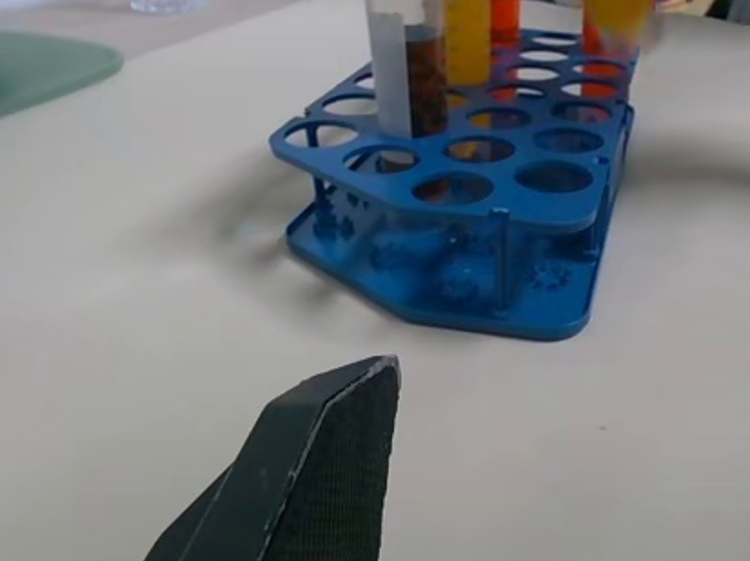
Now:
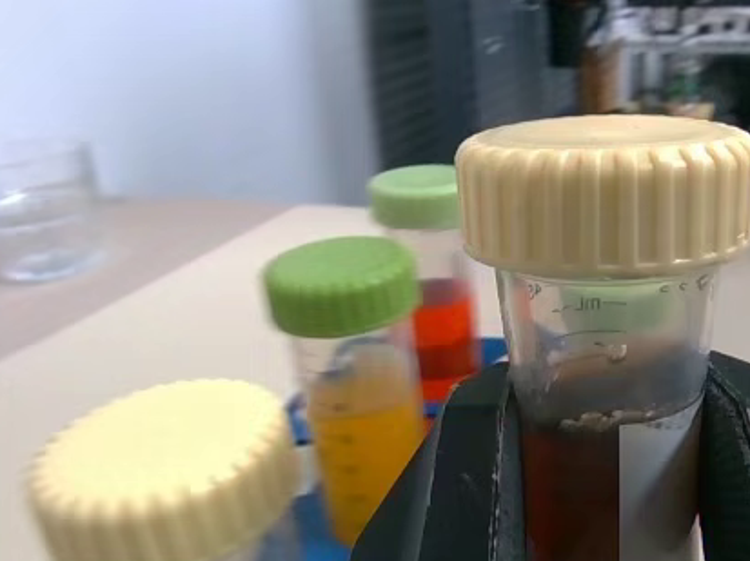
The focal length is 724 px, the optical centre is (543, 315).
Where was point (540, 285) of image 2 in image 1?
moved
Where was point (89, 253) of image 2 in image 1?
[194, 0]
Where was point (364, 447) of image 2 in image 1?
[456, 17]
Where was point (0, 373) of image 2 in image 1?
[164, 55]
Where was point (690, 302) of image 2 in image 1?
moved
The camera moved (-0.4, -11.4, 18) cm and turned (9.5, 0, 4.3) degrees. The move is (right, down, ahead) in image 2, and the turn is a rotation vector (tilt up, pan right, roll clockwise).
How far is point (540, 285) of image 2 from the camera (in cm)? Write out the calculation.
Same point in image 1: it moved, so can't triangulate
Depth by eye ≈ 7.3 cm
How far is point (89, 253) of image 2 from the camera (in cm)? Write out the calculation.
Same point in image 1: (194, 0)
Lens distortion: small
Corrected for the turn = (194, 0) rotated by (-9.5, 0, -4.3) degrees = (195, 159)
Shift in x = 195 - 89 = 106 px
Pixels from centre = 195 - 543 = -348 px
Depth = (focal length * move right - pixels from centre * move ahead) / shift = (724 * (-0.4) - (-348) * 18) / 106 = (-289.6 - (-6264)) / 106 = 5974.4 / 106 = 56.4 cm
